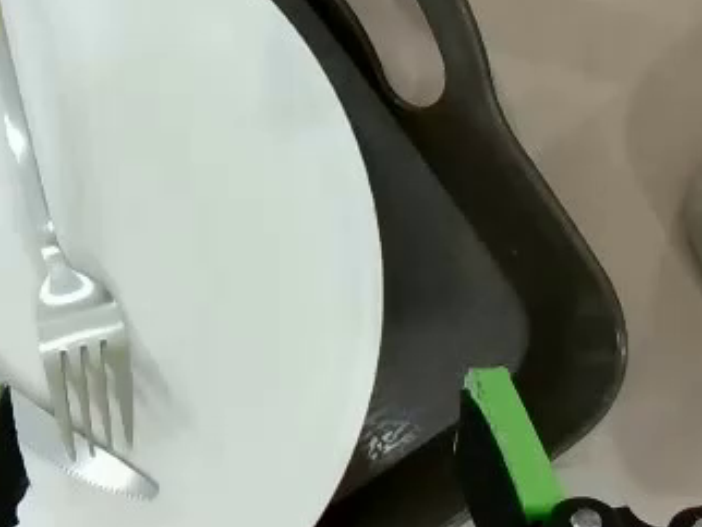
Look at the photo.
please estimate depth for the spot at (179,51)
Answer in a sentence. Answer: The image puts the spot at (179,51) at a depth of 8.7 inches.
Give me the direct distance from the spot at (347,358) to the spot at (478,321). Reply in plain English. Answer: Straight-line distance, the spot at (347,358) to the spot at (478,321): 1.8 inches.
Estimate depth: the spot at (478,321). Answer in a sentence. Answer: Seen from the camera, the spot at (478,321) lies at a depth of 9.4 inches.
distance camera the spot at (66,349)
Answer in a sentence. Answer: The spot at (66,349) is at a depth of 8.9 inches.
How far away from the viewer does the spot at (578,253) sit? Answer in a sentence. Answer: The z-distance from the camera to the spot at (578,253) is 8.6 inches.
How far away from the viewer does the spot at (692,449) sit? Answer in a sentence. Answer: From the lens, the spot at (692,449) is about 9.7 inches away.
